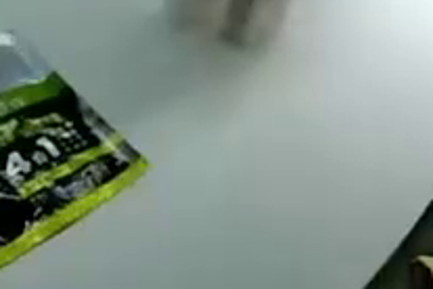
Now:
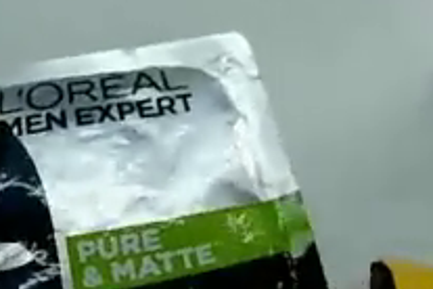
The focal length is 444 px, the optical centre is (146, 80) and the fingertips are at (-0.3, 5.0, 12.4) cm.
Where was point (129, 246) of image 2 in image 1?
out of view
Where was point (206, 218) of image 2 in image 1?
[17, 88]
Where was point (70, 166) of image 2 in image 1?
out of view
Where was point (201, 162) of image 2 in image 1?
[10, 72]
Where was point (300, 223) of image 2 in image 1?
[59, 80]
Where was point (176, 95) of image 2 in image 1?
out of view
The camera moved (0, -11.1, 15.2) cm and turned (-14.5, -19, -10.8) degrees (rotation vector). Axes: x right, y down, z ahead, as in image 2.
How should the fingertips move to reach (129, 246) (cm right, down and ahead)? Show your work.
Same point in image 1: out of view, so can't triangulate
Estimated depth ~ 12.6 cm
Right of the camera ~ -0.5 cm
Down from the camera ~ 4.9 cm
From the fingertips = (right, down, depth) - fingertips = (-0.5, 4.9, 12.6) - (-0.3, 5.0, 12.4) = (-0.2, -0.1, 0.2) cm
Between the fingers? yes
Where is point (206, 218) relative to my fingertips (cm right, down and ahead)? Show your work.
Same point in image 1: (17, 88)
Lens distortion: small
Without the rotation = (17, 88) rotated by (14.5, 19, 10.8) degrees = (177, -35)
Shift in y = -35 - 218 = -253 px
Pixels from centre = -35 - 80 = -115 px
Depth = (focal length * move down - pixels from centre * move ahead) / shift = (444 * (-11.1) - (-115) * 15.2) / (-253) = (-4928.4 - (-1748)) / (-253) = -3180.4 / (-253) = 12.6 cm
Right of the camera ~ 1.8 cm
Down from the camera ~ 4.1 cm
From the fingertips = (right, down, depth) - fingertips = (1.8, 4.1, 12.6) - (-0.3, 5.0, 12.4) = (2.1, -0.9, 0.2) cm
Between the fingers? maybe
